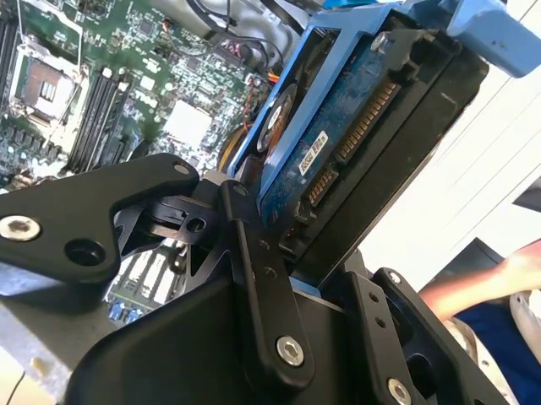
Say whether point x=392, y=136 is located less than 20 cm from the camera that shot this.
Yep

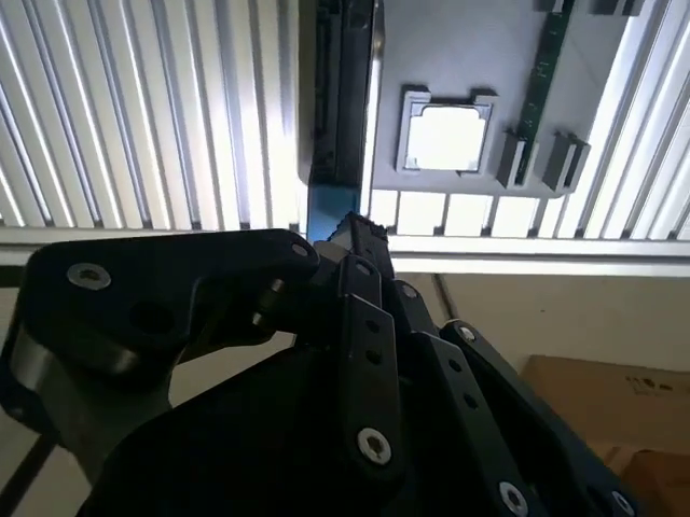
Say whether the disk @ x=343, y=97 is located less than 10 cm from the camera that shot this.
Nope

